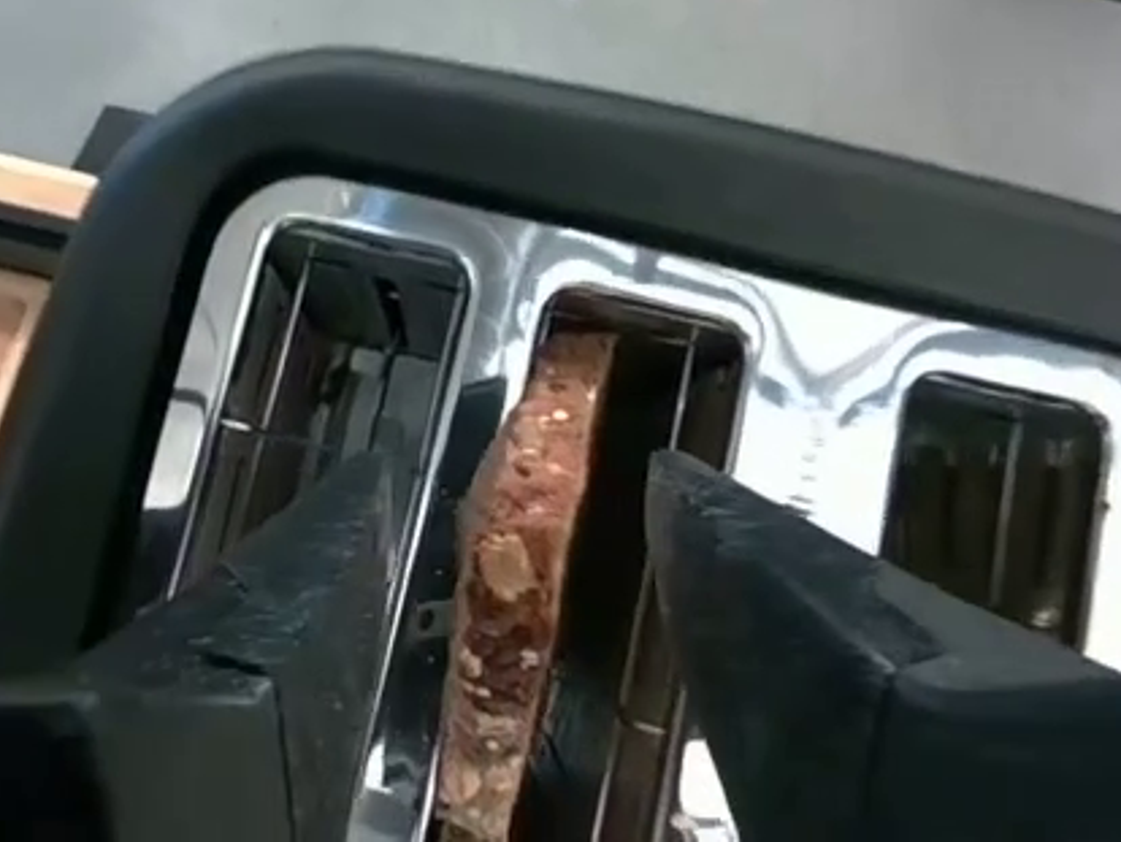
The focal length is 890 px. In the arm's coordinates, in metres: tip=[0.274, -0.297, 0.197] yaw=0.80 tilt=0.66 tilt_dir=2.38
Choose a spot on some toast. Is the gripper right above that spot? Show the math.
Toast: pixel (513, 578)
Going straight down, the gripper lands at: (527, 519)
Offset right in the image ≈ -0.002 m
Offset up in the image ≈ -0.008 m
Image right, in the arm's axes = (cos(yaw), sin(yaw)) = (cos(0.80), sin(0.80)) = (0.697, 0.717)
Image up, in the arm's axes = (-sin(yaw), cos(yaw)) = (-0.717, 0.697)
Move = offset right · image right + offset up · image up = -0.002 · (0.697, 0.717) + (-0.008) · (-0.717, 0.697) = (0.004, -0.007) m
Target = tip + move = (0.274, -0.297) + (0.004, -0.007) = (0.278, -0.304) m
Length of the move = √(0.004² + (-0.007)²) = 0.008 m
Lined up (within 0.02 m)? 0.008 < 0.02, so yes
